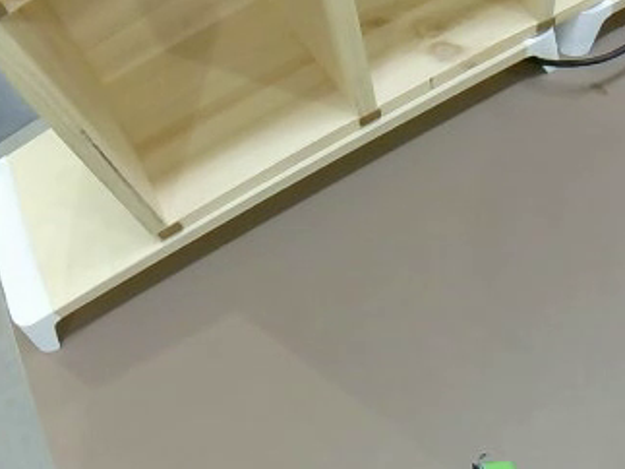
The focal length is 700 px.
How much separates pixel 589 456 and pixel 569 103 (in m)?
0.32

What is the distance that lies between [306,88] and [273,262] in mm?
154

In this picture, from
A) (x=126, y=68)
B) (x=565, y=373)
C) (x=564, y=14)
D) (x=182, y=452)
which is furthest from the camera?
(x=126, y=68)

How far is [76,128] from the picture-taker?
43.5cm

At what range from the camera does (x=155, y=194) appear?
0.58 meters

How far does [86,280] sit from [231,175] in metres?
0.15

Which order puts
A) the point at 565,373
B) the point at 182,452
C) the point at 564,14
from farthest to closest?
the point at 564,14, the point at 182,452, the point at 565,373

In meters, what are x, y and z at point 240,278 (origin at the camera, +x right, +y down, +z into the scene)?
(-0.063, 0.038, 0.611)

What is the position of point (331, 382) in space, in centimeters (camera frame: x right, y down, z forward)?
(1.6, 11.9, 55.5)

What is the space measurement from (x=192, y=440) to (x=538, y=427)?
28.0cm

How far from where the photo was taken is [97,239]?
23.36 inches

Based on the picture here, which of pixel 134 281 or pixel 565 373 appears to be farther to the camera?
pixel 134 281

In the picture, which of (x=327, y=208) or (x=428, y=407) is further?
(x=327, y=208)

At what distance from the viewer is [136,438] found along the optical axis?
1.858 feet

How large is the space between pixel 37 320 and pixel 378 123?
1.108ft

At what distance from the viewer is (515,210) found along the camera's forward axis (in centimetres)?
58.5

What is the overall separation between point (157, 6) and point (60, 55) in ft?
0.54

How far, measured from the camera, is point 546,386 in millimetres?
516

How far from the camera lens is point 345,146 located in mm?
585

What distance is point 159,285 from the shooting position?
0.62 meters

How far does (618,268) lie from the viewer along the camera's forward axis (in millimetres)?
545

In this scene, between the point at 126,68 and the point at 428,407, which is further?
the point at 126,68

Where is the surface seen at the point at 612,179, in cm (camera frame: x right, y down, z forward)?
(26.4, -5.2, 57.9)
